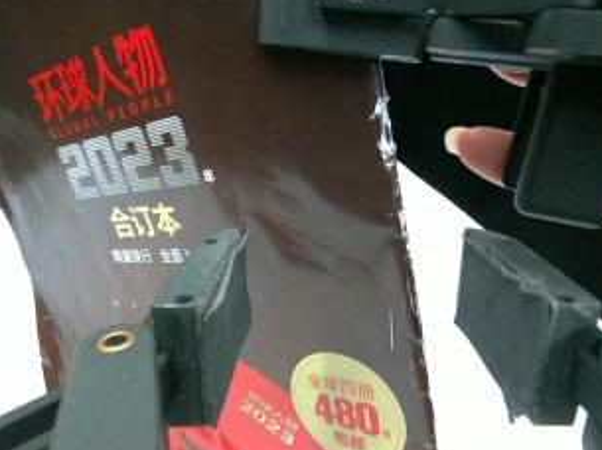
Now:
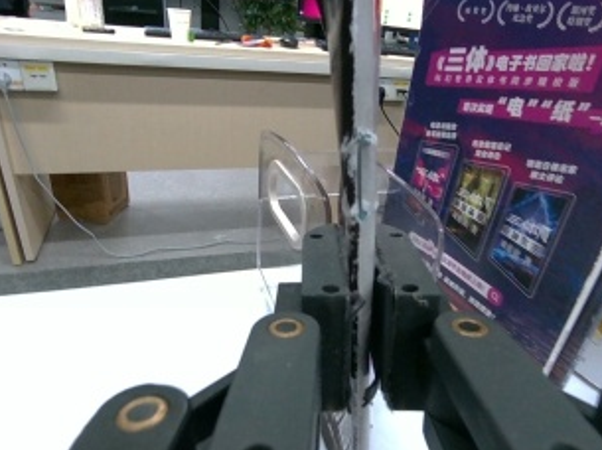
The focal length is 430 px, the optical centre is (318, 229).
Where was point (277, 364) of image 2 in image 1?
on the gripper
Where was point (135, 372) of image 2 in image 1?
out of view
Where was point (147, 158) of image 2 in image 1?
out of view
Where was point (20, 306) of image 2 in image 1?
out of view
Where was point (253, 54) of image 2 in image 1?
out of view
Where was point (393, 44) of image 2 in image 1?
out of view
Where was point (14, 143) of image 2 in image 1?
out of view
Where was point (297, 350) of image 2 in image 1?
on the gripper
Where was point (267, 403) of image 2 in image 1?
on the gripper
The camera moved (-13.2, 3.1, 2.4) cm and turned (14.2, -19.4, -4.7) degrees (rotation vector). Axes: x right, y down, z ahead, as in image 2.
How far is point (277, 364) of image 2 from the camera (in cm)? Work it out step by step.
In image 1: it moves with the camera, so can't triangulate
Estimated depth ≈ 6.2 cm
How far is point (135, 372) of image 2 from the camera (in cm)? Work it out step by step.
In image 1: out of view, so can't triangulate
Estimated depth ≈ 29.6 cm
